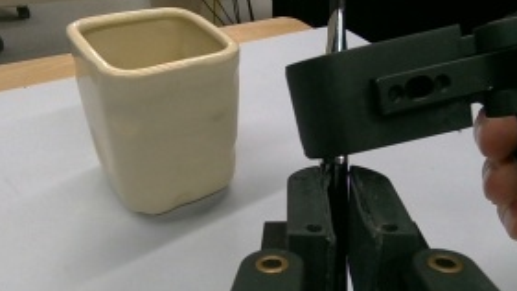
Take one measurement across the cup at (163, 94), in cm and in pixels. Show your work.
Actual size ≈ 12.8 cm
Edges: (145, 10), (187, 202)
Size in pixels = √((187 − 145)² + (202 − 10)²) = 197 px
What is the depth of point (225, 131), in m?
0.253
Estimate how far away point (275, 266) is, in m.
0.070
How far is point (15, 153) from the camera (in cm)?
29.9
